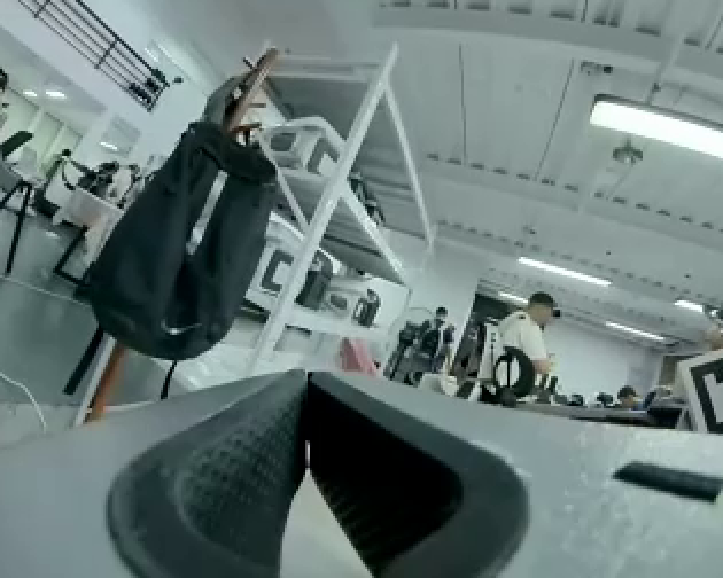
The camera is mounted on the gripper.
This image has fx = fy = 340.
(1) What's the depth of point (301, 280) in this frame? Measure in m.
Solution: 1.00 meters
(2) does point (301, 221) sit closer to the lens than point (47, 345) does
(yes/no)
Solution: Yes
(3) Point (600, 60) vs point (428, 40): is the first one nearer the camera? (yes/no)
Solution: Yes
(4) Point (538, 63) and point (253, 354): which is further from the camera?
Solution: Point (538, 63)
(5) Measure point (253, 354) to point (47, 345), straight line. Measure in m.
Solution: 1.45 meters
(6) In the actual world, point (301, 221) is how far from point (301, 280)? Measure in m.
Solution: 0.18 meters
